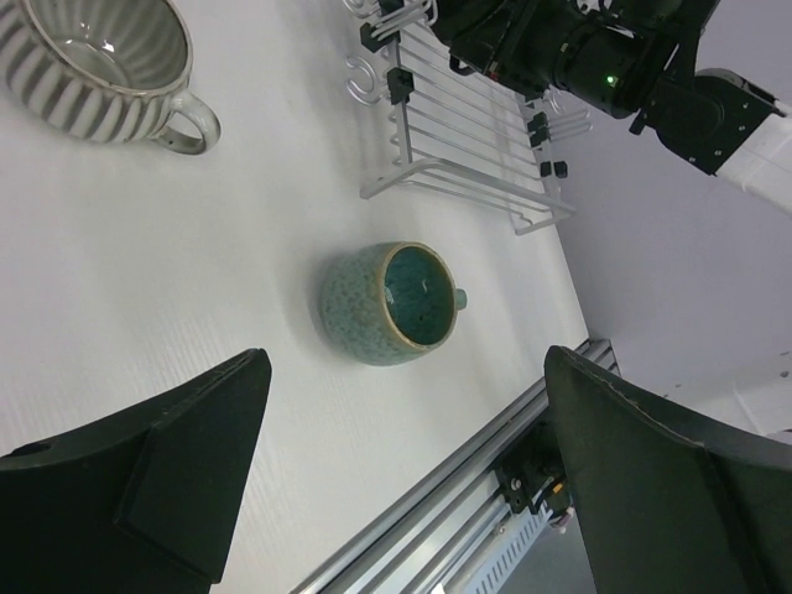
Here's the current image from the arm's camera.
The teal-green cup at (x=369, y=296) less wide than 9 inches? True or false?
True.
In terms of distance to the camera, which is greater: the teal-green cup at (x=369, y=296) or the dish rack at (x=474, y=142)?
The dish rack.
